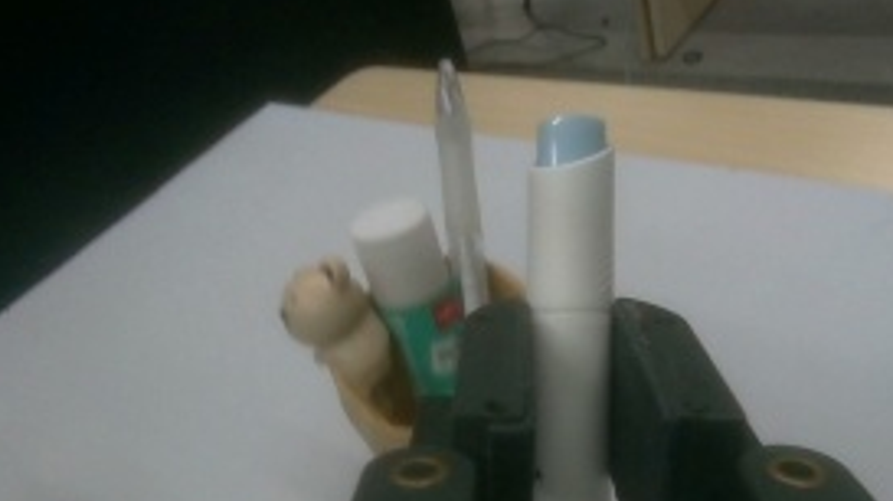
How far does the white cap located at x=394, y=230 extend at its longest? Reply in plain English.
That's around 3.3 cm.
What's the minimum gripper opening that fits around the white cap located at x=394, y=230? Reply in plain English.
The white cap located at x=394, y=230: about 2.3 cm.
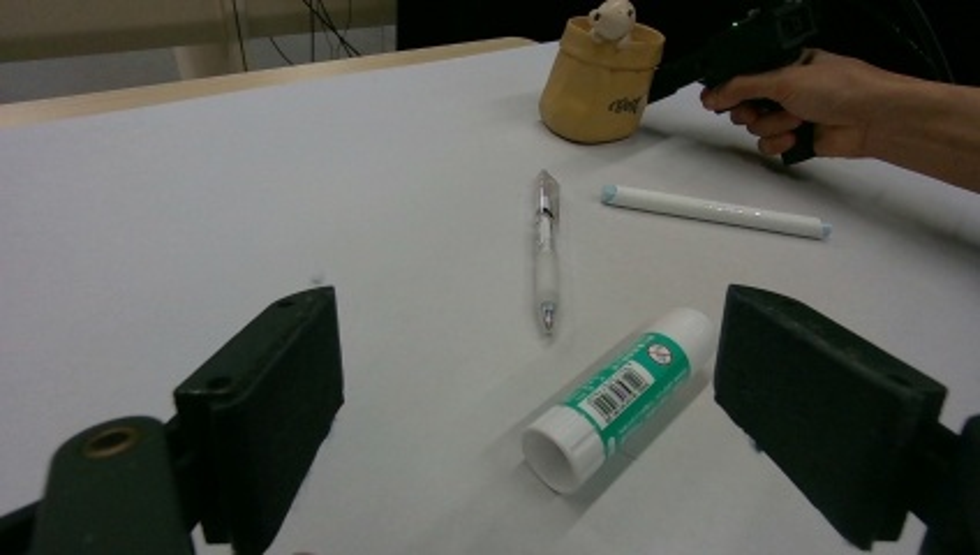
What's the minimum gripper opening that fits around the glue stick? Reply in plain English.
The glue stick: about 2.3 cm.
